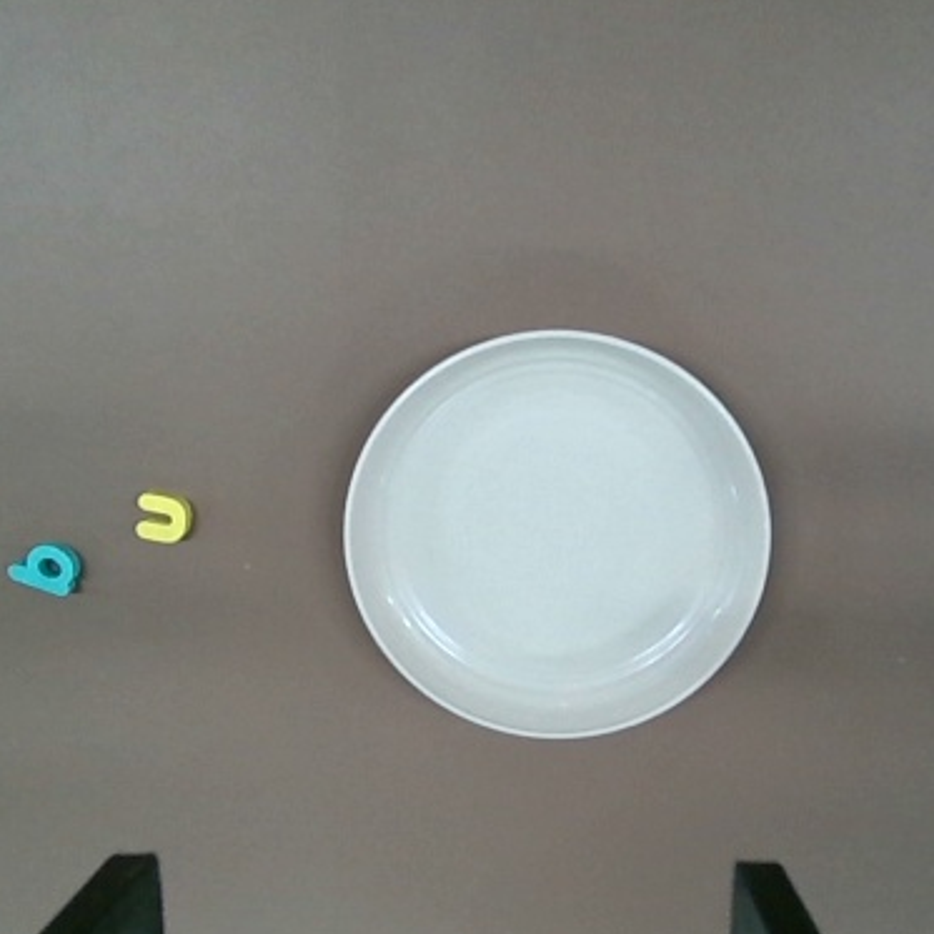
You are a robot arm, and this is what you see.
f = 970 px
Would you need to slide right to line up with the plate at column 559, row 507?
Yes.
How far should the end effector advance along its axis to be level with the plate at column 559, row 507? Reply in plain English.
Projected onto the approach axis, the distance from the fingertips to the plate at column 559, row 507 comes to 310mm.
